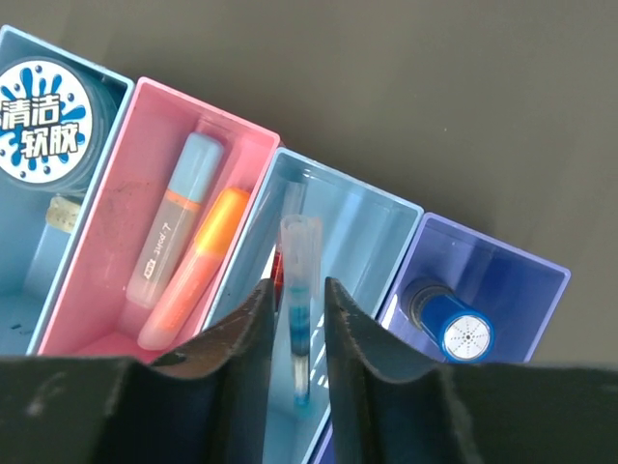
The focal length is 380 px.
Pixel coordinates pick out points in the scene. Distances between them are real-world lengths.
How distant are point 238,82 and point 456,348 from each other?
20.3cm

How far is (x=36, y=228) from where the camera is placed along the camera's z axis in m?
0.251

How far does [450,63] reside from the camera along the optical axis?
0.236 metres

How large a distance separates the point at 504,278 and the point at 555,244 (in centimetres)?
5.5

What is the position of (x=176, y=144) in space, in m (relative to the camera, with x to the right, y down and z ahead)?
(-0.080, -0.054, 0.226)

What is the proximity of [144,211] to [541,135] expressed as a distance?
0.819 feet

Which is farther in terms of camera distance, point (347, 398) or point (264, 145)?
point (264, 145)

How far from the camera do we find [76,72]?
6.92 inches

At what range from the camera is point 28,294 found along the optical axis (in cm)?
26.1

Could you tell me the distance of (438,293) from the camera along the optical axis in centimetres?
21.4

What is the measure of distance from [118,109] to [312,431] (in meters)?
0.193

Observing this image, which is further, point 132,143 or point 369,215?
point 369,215

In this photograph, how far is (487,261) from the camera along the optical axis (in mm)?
238

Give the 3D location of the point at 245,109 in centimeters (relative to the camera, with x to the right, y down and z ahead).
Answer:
(-4.1, -8.2, 24.6)

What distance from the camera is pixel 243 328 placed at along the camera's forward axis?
0.307 feet

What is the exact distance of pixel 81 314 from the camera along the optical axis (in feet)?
0.687

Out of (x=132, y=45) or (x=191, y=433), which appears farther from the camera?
(x=132, y=45)

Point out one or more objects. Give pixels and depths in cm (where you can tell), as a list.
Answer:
- grey tape roll (64, 214): 24.3 cm
- blue-capped bottle (454, 324): 18.0 cm
- purple-blue bin (501, 256)
- light-blue marker (178, 222): 23.4 cm
- pink bin (156, 155): 21.3 cm
- dark red pen (278, 271)
